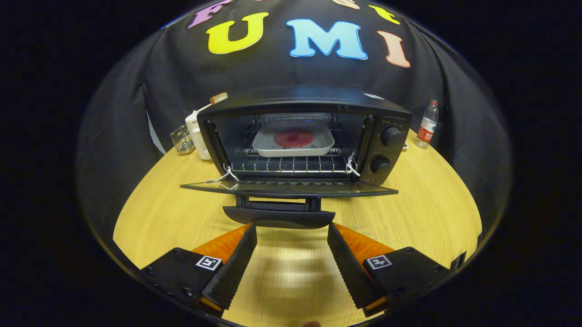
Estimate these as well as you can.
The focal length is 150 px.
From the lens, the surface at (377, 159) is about 19.1 cm away.
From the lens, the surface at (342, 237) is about 10.6 cm away.
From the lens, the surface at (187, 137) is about 43.9 cm away.
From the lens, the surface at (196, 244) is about 16.0 cm away.
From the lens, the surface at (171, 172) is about 32.7 cm away.
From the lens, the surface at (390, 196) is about 23.3 cm away.
